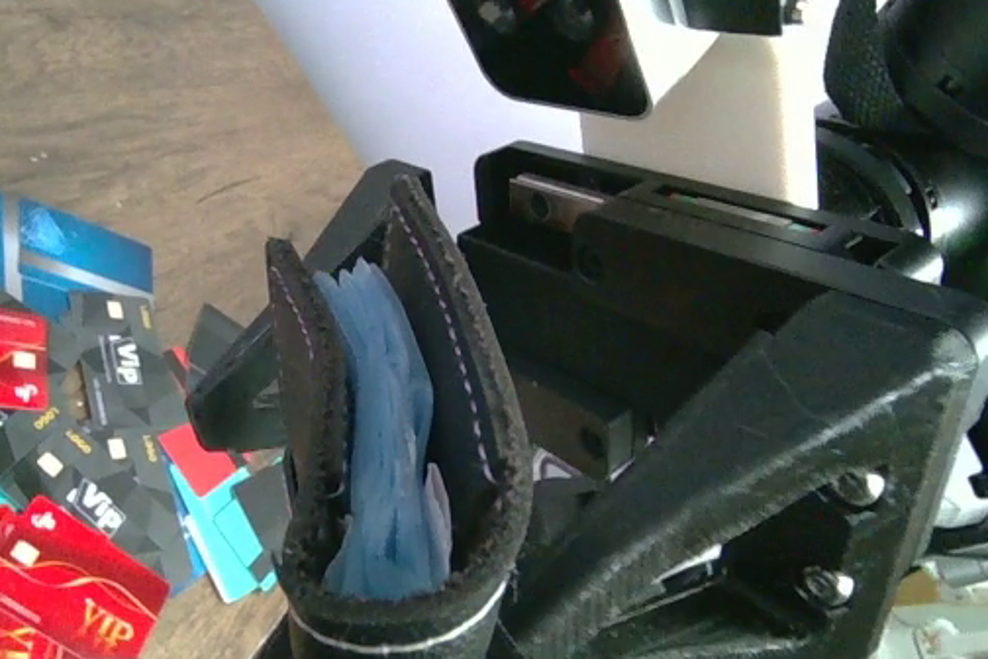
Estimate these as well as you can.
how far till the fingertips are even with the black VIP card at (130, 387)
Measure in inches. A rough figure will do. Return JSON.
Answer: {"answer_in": 13}
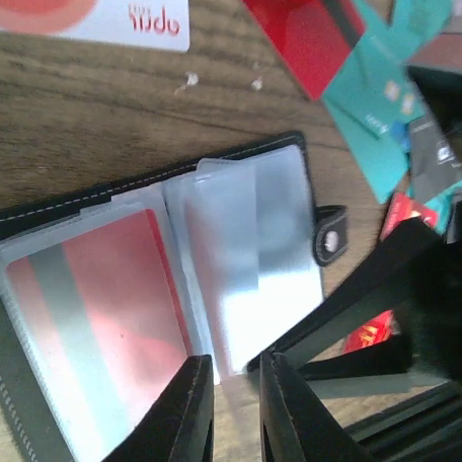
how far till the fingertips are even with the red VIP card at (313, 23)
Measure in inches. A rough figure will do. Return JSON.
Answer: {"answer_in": 6}
